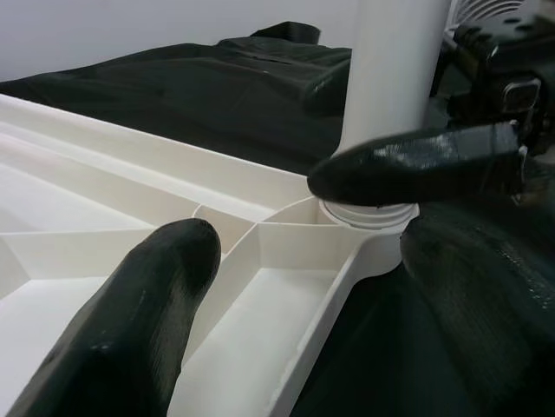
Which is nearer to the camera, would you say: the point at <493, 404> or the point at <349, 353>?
point at <493, 404>
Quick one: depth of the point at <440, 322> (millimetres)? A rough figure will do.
81
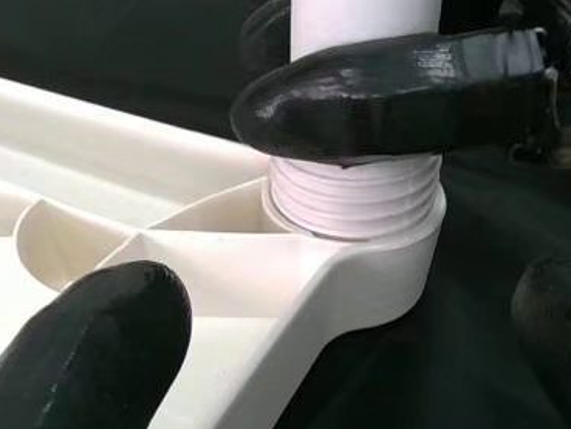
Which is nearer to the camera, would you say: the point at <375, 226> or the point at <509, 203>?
point at <375, 226>
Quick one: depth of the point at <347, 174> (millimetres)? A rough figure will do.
157
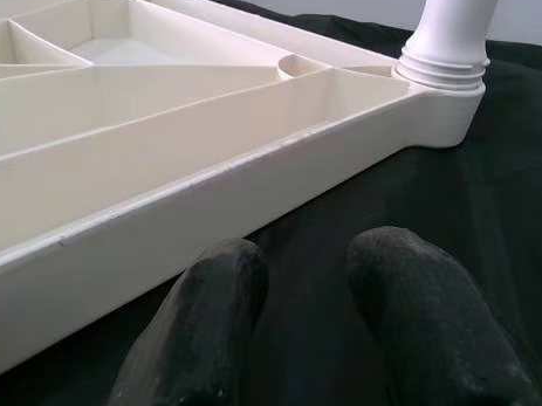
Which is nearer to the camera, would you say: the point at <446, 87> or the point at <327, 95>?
point at <446, 87>
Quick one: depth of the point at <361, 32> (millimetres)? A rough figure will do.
414
